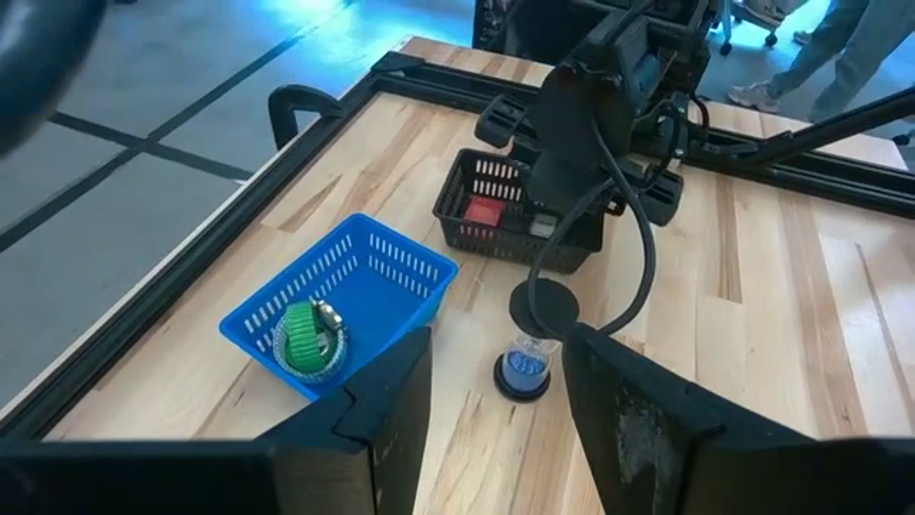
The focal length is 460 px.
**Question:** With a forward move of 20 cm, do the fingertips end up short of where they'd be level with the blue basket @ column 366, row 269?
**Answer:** yes

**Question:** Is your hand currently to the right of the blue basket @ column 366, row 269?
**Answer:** yes

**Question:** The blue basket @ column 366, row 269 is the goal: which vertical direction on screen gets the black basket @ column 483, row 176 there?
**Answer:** down

